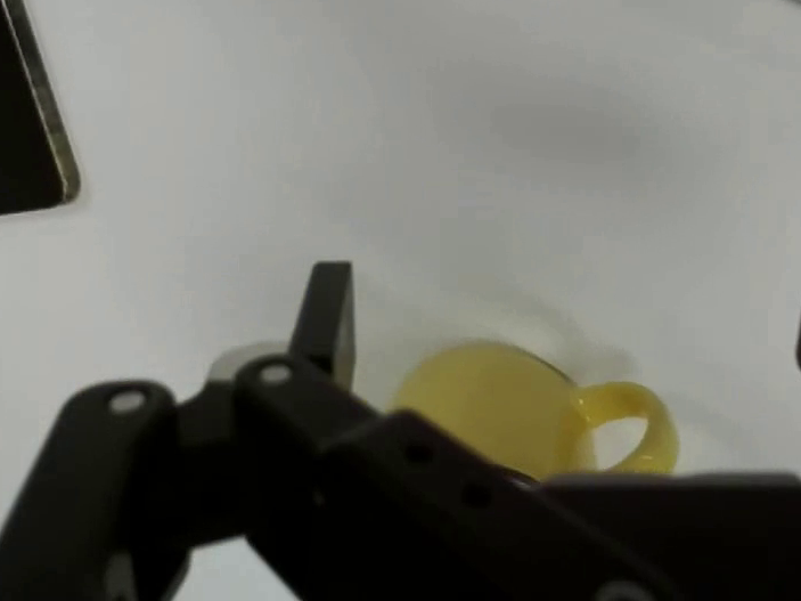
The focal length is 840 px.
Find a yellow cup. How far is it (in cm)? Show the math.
Position in the image: (484, 388)
Edge pixels: (407, 376), (675, 459)
Apparent span = sqrt((675 - 407)**2 + (459 - 376)**2) = 281 px
Real span ~ 11.0 cm
Distance = focal length * real span / apparent span = 840 * 11.0 / 281 = 32.9 cm
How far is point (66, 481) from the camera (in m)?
0.093
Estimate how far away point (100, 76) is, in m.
0.337
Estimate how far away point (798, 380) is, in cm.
32.9
